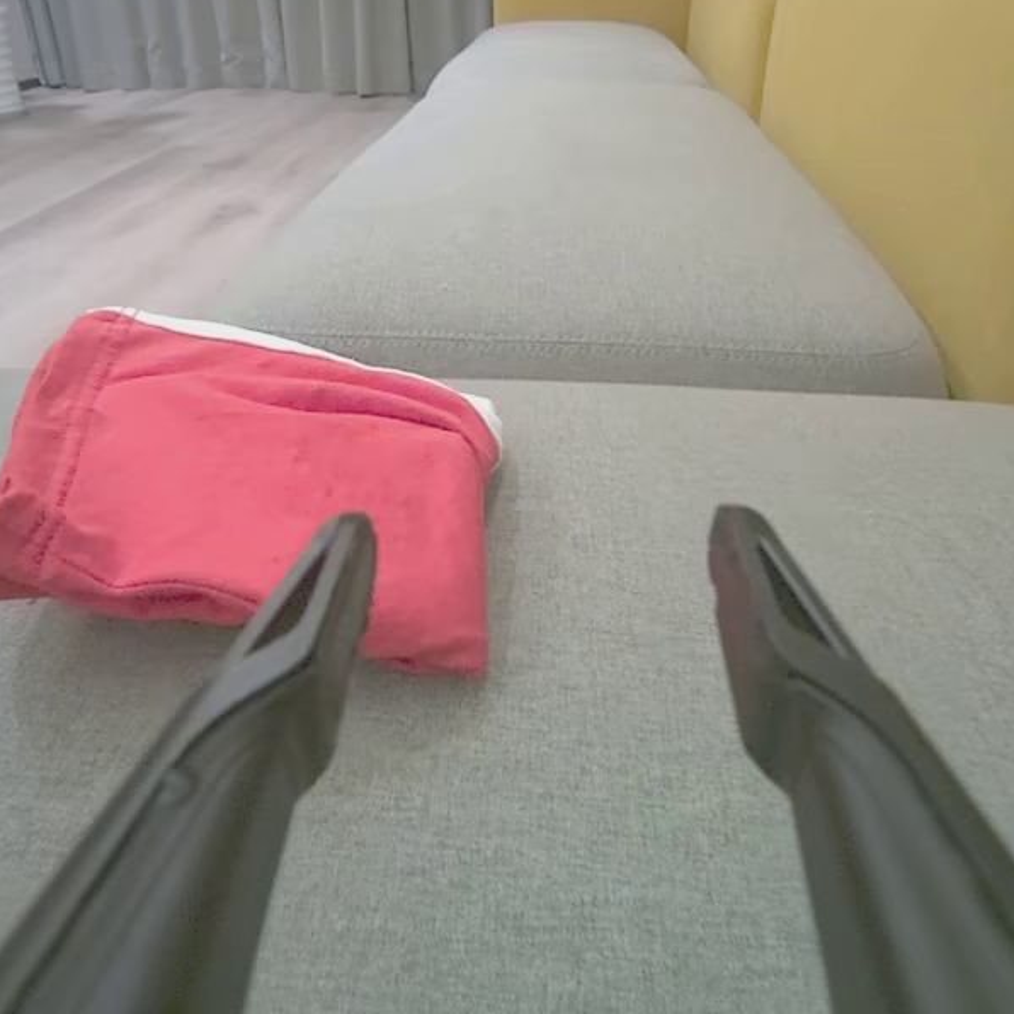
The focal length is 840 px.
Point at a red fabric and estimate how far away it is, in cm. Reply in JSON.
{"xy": [199, 446], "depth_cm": 26.1}
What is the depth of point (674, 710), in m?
0.238
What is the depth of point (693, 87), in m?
1.417
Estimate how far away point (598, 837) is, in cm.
20.5
